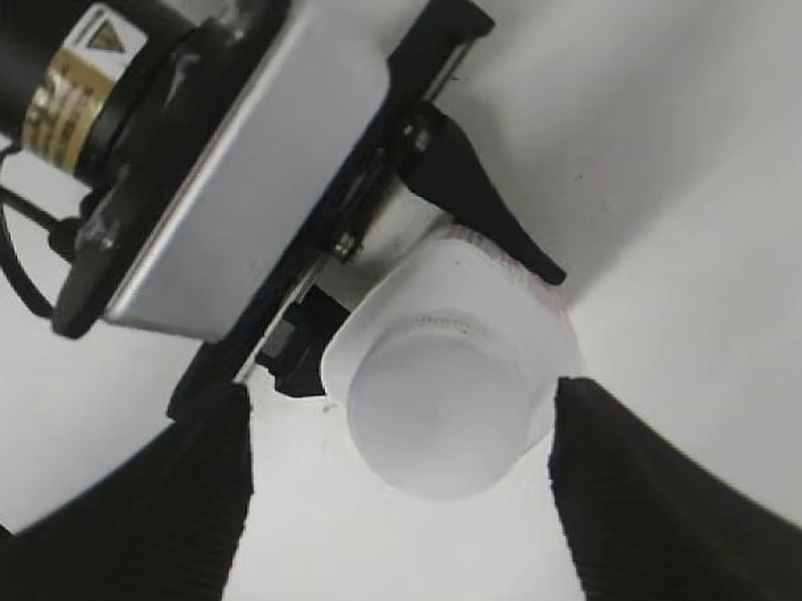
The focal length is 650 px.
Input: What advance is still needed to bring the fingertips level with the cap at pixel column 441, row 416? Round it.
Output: ~1 cm.
